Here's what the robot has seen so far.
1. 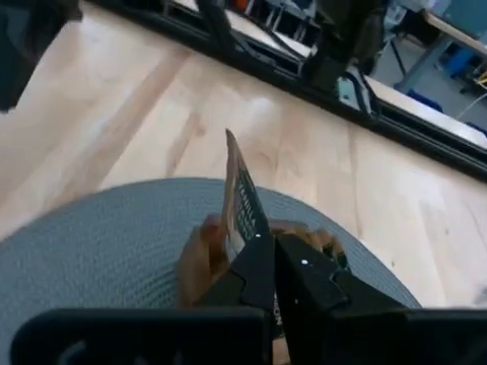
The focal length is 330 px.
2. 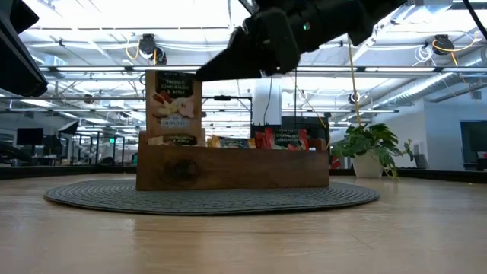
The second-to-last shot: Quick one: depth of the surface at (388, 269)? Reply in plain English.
Maybe 0.307 meters.
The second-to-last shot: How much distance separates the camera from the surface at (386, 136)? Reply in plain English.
The surface at (386, 136) sits about 0.468 meters away.
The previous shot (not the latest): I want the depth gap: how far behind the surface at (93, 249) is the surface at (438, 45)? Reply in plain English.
1.632 meters.
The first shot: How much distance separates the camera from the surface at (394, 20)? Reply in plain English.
1.628 meters from the camera.
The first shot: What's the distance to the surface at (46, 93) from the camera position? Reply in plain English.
That's 0.289 meters.
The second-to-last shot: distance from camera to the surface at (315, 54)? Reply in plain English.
I'd say 0.429 meters.
